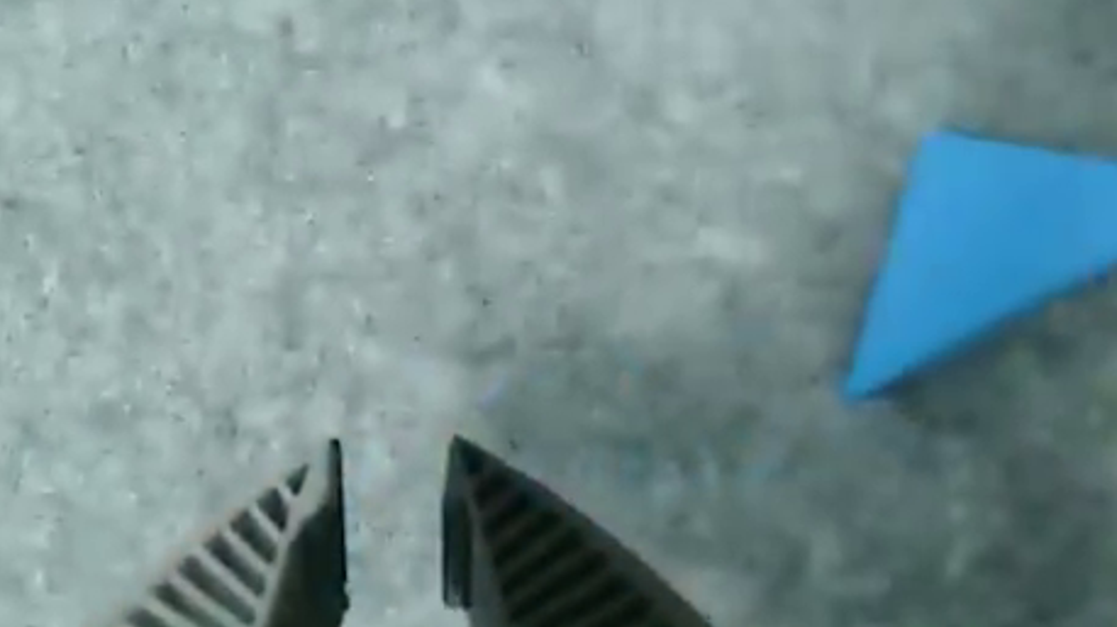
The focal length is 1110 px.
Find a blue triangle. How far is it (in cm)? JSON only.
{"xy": [1003, 237], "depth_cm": 12.7}
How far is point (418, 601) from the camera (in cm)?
14.0
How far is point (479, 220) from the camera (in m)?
0.143
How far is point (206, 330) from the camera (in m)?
0.151
